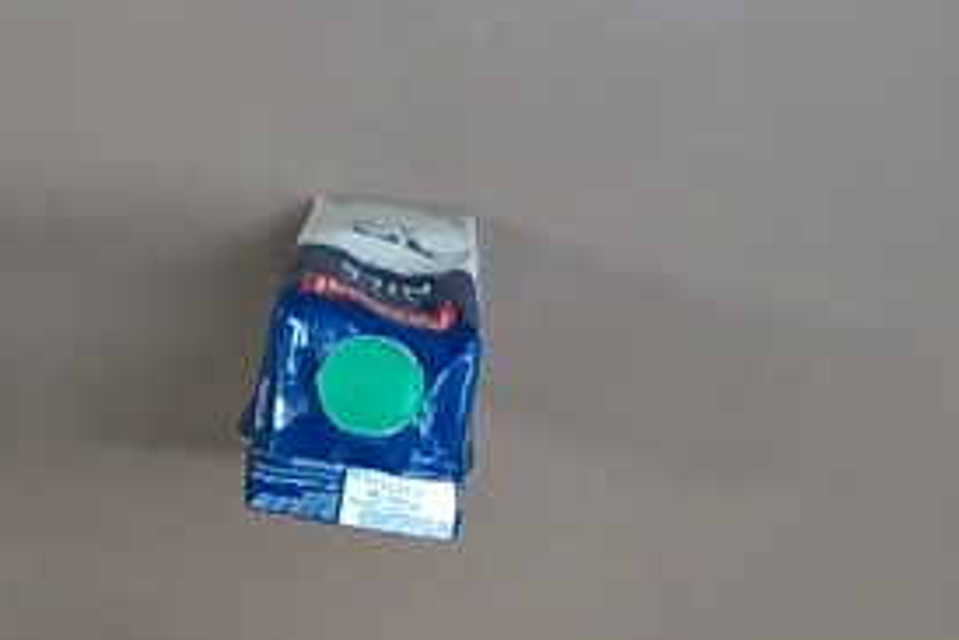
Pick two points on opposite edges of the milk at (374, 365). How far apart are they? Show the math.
True span ≈ 7.0 cm
Opposite edges: (268, 346), (475, 384)
Span in pixels = √((475 − 268)² + (384 − 346)²) = 210 px
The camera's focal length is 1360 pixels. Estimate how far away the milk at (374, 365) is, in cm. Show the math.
Depth = focal length × true span ÷ span in pixels = 1360 × 7.0 ÷ 210 = 45.3 cm
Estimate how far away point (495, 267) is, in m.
0.636
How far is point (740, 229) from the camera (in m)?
0.625
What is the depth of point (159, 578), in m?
0.676
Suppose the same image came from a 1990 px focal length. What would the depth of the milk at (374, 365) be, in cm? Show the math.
Depth = focal length × true span ÷ span in pixels = 1990 × 7.0 ÷ 210 = 66.3 cm
